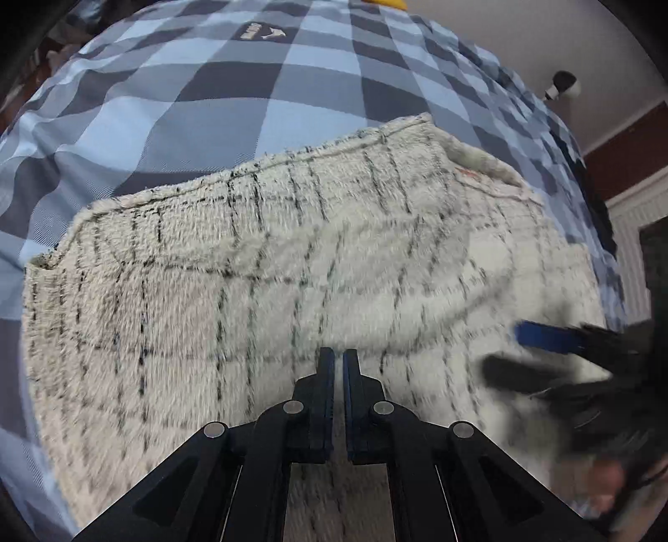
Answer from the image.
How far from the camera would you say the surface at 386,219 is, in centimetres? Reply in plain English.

Close to 15.2 cm.

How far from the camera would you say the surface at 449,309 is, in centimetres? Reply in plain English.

Close to 15.2 cm.

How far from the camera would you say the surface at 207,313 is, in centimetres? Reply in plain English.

Close to 11.5 cm.

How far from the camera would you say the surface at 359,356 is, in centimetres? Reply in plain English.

Close to 13.2 cm.

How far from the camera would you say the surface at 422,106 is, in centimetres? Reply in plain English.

Close to 21.7 cm.

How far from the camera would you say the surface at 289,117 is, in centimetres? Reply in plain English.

Close to 15.4 cm.

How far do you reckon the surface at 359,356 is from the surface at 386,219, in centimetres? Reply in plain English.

Roughly 8.3 cm.

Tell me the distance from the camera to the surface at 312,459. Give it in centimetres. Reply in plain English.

The surface at 312,459 sits about 6.6 cm away.

